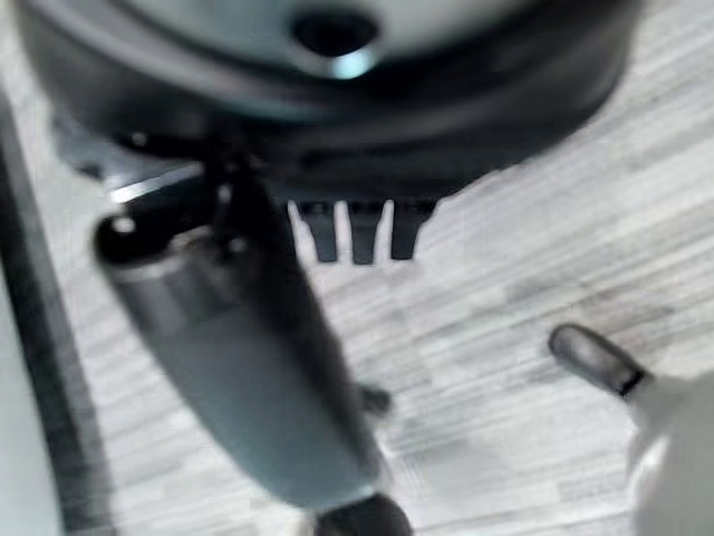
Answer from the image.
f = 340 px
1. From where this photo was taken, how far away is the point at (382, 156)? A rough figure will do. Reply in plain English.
Close to 6 cm.
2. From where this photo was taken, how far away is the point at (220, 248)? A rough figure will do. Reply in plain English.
Close to 5 cm.
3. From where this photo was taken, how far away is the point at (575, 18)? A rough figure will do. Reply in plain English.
Close to 5 cm.
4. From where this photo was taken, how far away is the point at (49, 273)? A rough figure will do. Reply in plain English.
Close to 91 cm.
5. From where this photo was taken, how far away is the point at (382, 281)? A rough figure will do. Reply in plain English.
Close to 63 cm.
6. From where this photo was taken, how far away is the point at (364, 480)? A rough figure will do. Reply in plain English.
Close to 9 cm.
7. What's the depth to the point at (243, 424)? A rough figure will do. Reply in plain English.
Roughly 7 cm from the viewpoint.
